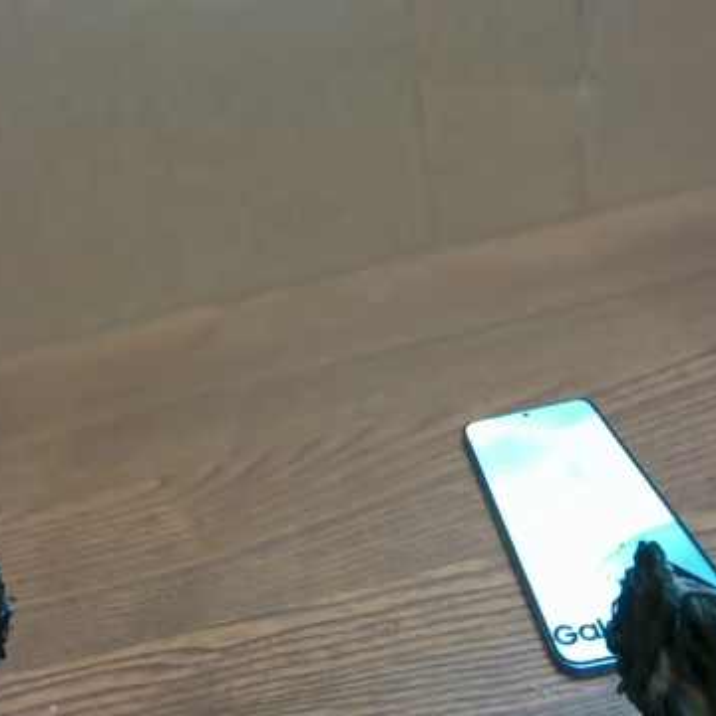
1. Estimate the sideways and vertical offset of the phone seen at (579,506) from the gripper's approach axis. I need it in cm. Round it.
Go 12 cm right and 13 cm down.
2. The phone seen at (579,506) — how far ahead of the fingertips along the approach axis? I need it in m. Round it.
Roughly 0.17 m ahead of the tips.
